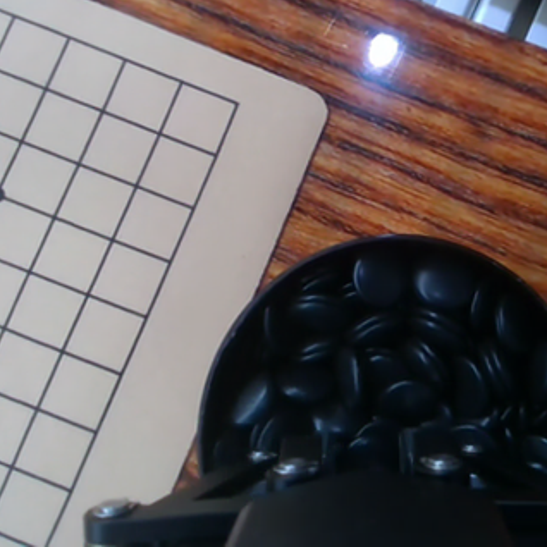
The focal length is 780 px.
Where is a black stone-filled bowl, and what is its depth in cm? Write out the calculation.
Position in the image: (398, 338)
Endpoints: (398, 437), (406, 236)
Span in pixels = √((406 − 398)² + (437 − 236)²) = 201 px
Actual span ≈ 6.7 cm
Depth = focal length × actual span ÷ span in pixels = 780 × 6.7 ÷ 201 = 26.0 cm
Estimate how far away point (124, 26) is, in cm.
31.1
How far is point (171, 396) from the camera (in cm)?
29.2
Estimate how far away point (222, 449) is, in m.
0.252
